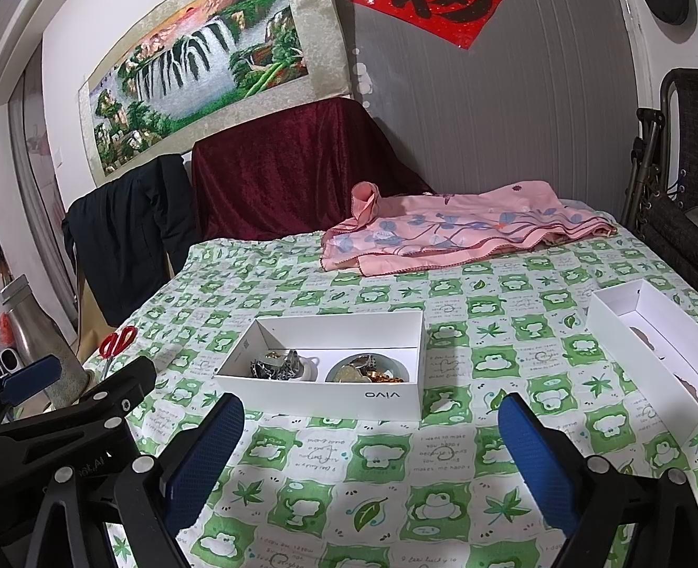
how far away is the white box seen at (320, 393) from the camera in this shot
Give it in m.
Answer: 0.246
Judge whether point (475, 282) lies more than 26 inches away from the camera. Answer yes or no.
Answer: No.
